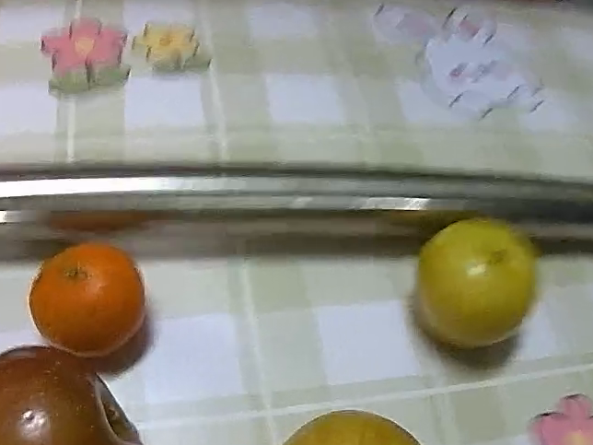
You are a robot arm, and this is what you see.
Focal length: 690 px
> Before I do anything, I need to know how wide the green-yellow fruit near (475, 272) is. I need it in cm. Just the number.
4.4
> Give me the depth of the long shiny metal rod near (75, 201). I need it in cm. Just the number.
22.9
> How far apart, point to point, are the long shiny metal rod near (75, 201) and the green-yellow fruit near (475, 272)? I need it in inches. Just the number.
5.7
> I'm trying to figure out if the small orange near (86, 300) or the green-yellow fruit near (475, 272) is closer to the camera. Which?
small orange
